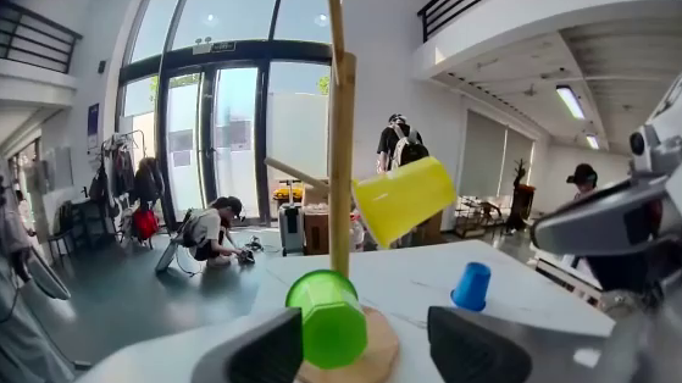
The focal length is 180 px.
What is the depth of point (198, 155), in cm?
193.1
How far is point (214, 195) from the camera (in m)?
2.155
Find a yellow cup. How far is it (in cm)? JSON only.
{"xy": [398, 199], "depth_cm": 14.8}
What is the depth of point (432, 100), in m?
2.519
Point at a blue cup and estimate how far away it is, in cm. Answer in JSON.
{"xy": [469, 295], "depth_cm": 29.7}
